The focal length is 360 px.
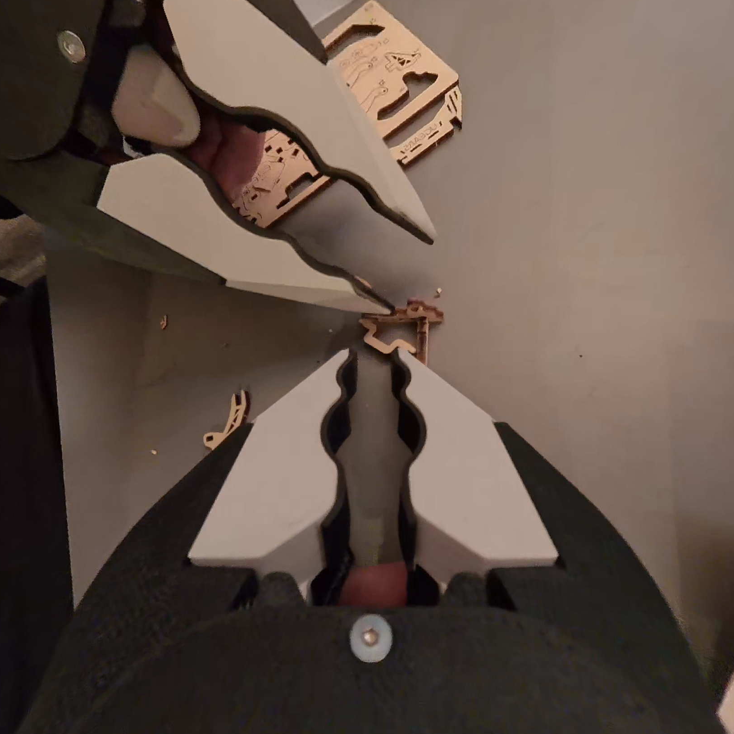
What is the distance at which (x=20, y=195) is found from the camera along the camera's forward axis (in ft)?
0.36

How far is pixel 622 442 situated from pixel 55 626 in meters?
0.26

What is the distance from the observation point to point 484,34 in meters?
0.20

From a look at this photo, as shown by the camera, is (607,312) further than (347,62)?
No

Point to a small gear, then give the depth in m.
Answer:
(421,329), 0.154 m

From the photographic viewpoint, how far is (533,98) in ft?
0.58

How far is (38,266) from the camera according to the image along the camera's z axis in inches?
56.28

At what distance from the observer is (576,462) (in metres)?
0.13

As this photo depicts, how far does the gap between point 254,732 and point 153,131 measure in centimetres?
16.0

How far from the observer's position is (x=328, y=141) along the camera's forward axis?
0.12 metres

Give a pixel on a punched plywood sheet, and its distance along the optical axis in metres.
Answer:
(411, 90), 0.201 metres

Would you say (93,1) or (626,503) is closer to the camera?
(93,1)

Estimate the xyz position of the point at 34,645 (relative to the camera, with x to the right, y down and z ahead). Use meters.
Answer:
(-0.160, 0.136, 0.172)

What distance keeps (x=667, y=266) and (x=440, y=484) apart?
0.427ft

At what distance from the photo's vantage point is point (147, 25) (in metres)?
0.11

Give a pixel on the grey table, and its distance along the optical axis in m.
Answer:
(599, 282), 0.142 m

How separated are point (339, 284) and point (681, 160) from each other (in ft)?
0.47

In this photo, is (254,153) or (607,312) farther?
(254,153)

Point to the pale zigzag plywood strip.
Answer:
(383, 348)

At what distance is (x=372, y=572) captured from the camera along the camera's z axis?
0.441 feet

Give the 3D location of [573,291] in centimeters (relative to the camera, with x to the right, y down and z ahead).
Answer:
(8.2, -2.9, 14.4)
